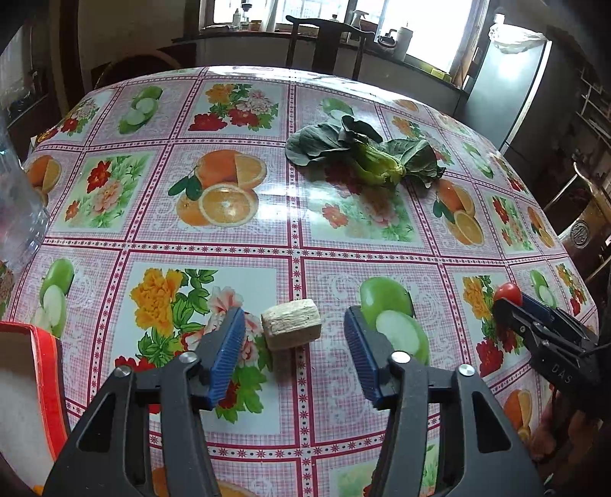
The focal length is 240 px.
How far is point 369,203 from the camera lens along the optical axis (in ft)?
0.64

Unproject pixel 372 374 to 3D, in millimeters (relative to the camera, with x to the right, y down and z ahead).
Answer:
(27, 41, 68)

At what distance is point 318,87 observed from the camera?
26.5 centimetres

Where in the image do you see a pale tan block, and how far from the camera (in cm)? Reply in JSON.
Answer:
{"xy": [292, 325], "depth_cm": 10.7}

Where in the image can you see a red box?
[46,363]

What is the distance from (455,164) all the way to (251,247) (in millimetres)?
297

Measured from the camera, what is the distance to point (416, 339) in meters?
0.13

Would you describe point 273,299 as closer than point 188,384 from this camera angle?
No

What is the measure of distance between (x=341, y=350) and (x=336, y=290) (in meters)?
0.04

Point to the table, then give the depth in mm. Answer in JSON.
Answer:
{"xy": [267, 237], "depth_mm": 161}

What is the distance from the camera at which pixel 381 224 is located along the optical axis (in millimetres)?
185

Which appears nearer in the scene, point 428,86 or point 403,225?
point 403,225

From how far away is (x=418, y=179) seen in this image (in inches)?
8.84

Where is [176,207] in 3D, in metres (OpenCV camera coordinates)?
(-0.091, -0.034, 0.165)

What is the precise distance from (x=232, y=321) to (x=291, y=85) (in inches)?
11.63

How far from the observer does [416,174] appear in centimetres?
22.0

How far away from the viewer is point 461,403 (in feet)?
0.15

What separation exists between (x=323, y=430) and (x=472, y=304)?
0.15 metres

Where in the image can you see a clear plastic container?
[19, 199]

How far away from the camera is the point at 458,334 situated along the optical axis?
0.449 feet

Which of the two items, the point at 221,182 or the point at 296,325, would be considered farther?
the point at 221,182
